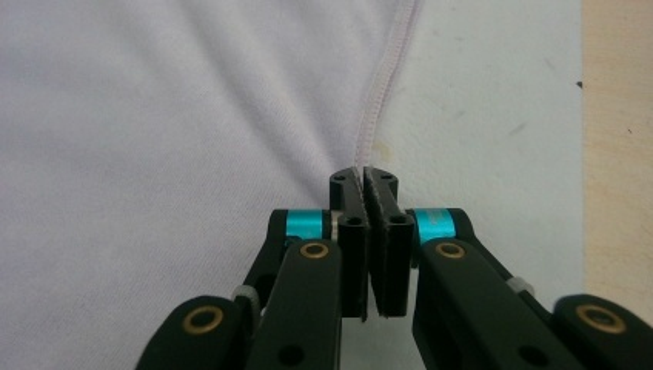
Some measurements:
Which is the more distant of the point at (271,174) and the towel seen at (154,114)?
Farther: the towel seen at (154,114)
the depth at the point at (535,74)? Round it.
Around 15 cm.
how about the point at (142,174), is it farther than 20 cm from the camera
no
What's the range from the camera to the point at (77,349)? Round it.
Looks like 11 cm.
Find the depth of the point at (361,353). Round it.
10 cm.
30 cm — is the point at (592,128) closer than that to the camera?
yes
